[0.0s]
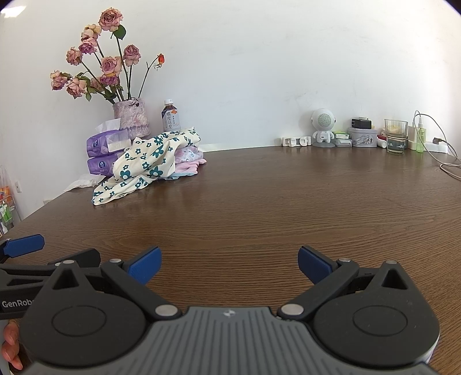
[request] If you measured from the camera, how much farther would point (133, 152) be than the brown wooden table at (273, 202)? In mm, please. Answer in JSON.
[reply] {"estimate_mm": 162}
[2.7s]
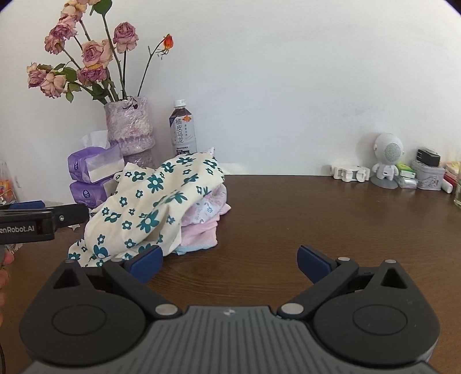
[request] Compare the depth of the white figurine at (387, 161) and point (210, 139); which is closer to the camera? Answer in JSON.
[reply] {"estimate": "white figurine at (387, 161)"}
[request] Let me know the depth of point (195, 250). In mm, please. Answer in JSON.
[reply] {"estimate_mm": 297}
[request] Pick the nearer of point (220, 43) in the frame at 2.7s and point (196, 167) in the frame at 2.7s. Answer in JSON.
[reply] {"estimate": "point (196, 167) in the frame at 2.7s"}
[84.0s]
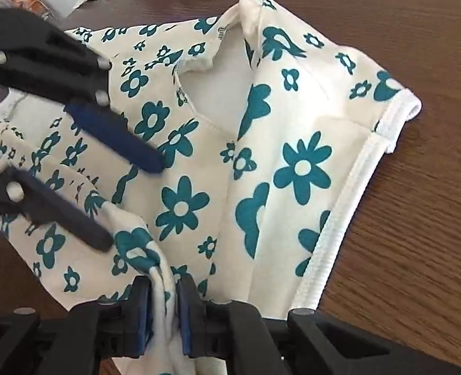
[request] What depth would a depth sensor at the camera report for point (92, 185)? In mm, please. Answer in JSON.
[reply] {"estimate_mm": 246}
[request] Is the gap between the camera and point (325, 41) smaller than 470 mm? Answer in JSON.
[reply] {"estimate": true}
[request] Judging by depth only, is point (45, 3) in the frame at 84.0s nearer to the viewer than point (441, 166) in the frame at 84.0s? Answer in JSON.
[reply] {"estimate": false}
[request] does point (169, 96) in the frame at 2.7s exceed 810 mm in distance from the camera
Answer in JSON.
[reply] {"estimate": false}
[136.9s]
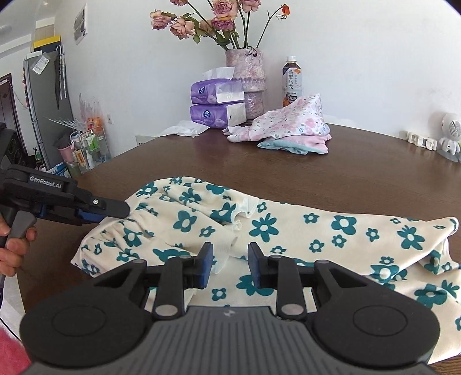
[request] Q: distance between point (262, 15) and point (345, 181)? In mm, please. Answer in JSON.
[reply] {"estimate_mm": 596}
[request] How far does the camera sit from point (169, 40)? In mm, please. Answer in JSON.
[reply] {"estimate_mm": 816}
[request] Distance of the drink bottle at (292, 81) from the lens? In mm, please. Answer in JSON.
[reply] {"estimate_mm": 563}
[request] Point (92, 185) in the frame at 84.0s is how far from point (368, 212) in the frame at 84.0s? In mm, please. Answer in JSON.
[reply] {"estimate_mm": 178}
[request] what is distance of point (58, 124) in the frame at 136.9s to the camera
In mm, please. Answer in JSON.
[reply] {"estimate_mm": 1860}
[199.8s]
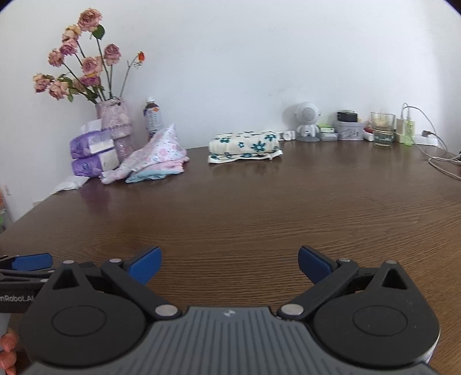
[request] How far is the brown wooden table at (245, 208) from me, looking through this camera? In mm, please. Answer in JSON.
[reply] {"estimate_mm": 304}
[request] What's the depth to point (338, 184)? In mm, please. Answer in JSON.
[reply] {"estimate_mm": 337}
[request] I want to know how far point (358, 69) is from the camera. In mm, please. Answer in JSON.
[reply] {"estimate_mm": 602}
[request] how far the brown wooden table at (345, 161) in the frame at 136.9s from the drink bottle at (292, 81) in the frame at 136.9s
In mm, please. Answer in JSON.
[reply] {"estimate_mm": 348}
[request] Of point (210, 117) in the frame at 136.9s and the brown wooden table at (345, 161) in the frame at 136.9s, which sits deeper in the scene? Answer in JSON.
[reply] {"estimate": "point (210, 117) in the frame at 136.9s"}
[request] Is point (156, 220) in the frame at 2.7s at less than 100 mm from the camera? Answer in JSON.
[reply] {"estimate": false}
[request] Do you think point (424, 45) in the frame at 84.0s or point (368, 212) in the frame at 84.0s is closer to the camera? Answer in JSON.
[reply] {"estimate": "point (368, 212) in the frame at 84.0s"}
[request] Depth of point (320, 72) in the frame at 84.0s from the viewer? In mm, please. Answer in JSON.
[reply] {"estimate_mm": 186}
